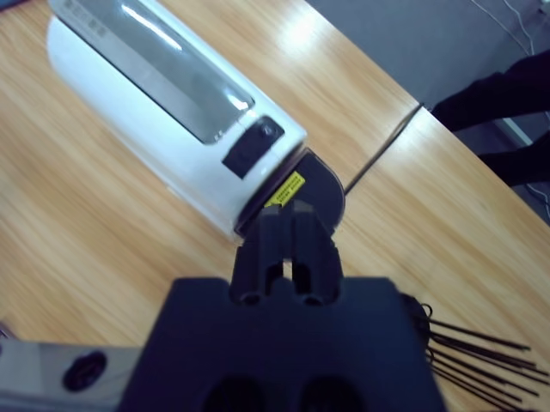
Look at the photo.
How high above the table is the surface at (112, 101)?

It's 19.6 cm up.

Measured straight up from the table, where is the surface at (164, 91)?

It's 21.3 cm up.

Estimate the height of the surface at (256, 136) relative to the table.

It's 21.6 cm up.

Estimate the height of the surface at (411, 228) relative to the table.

It's 0.0 cm up.

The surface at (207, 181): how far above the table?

It's 19.7 cm up.

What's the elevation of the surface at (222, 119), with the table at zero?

It's 21.5 cm up.

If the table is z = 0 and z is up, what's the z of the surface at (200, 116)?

It's 21.3 cm up.

